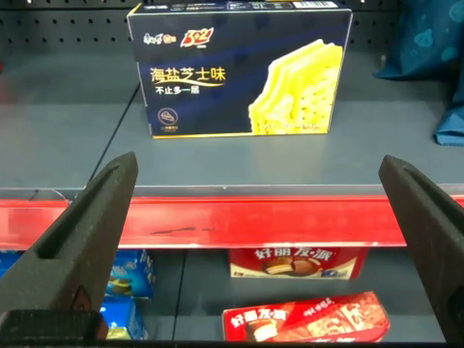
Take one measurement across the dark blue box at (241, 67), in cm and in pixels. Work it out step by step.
Physical size ~ 17.7 cm
Opposite edges: (137, 71), (341, 65)
Size in pixels = sqrt((341 - 137)**2 + (71 - 65)**2) = 204 px
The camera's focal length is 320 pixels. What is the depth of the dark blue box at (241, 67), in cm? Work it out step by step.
Distance from the camera = focal length * physical size / size in pixels = 320 * 17.7 / 204 = 27.8 cm
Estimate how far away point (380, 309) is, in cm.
51.1
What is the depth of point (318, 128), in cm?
30.2
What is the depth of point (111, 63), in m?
0.436
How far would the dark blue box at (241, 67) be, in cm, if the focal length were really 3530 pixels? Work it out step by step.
Distance from the camera = focal length * physical size / size in pixels = 3530 * 17.7 / 204 = 306.3 cm
